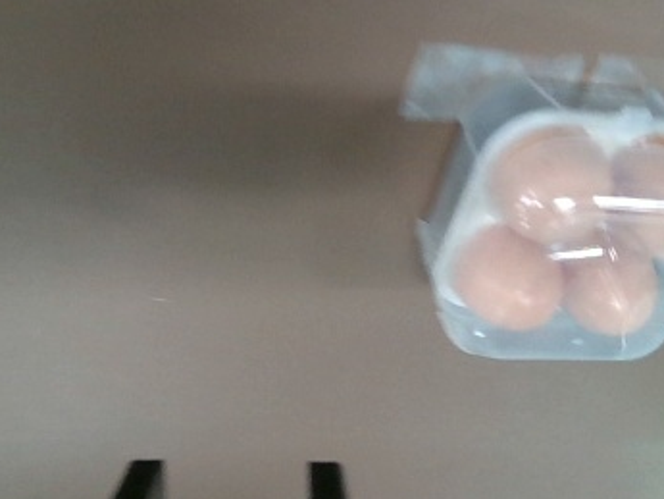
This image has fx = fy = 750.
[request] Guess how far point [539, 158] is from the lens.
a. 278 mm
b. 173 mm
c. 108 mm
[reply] a. 278 mm
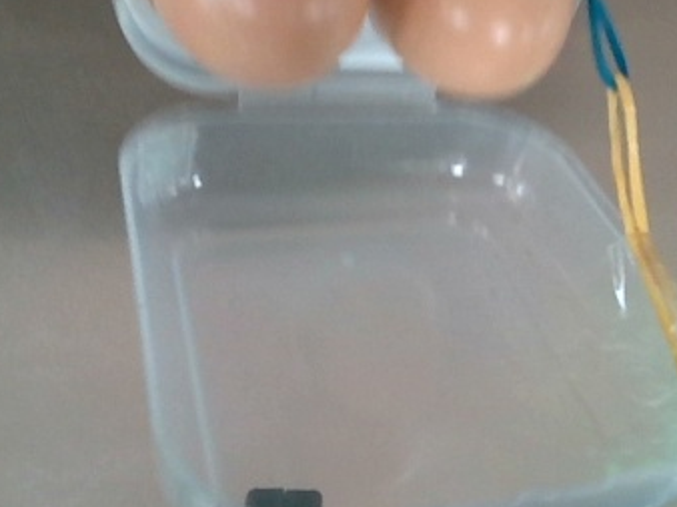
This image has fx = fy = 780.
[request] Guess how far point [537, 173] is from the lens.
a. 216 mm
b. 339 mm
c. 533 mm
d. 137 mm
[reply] a. 216 mm
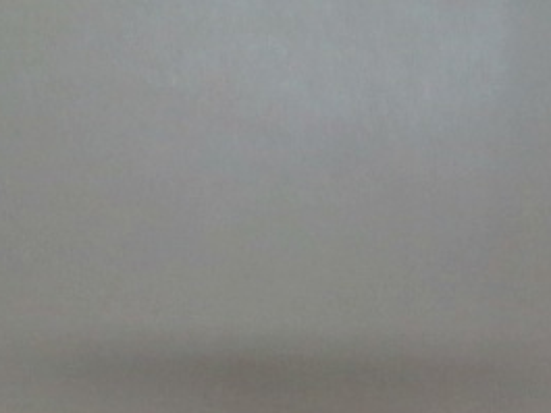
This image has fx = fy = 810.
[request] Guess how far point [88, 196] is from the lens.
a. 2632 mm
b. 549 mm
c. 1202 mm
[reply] b. 549 mm
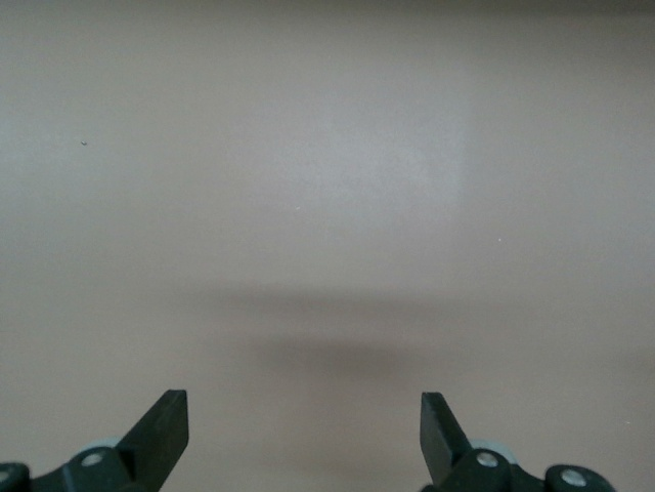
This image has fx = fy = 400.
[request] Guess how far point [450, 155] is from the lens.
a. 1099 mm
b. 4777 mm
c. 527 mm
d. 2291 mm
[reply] c. 527 mm
